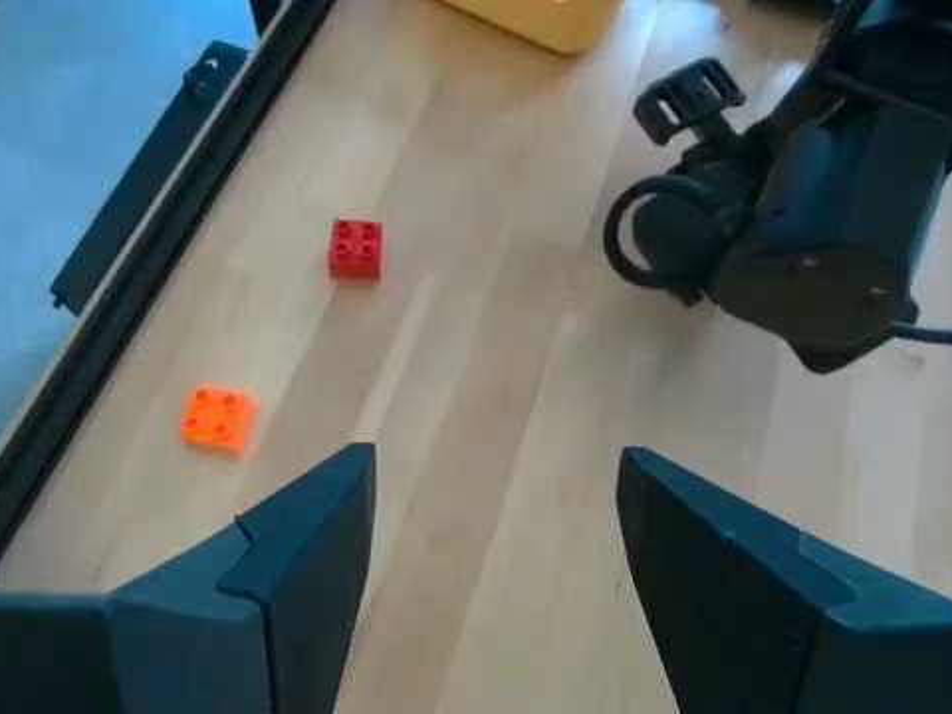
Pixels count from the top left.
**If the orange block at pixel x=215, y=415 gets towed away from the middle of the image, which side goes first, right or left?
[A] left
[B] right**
A

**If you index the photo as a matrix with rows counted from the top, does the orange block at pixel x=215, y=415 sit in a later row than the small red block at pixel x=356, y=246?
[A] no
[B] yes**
B

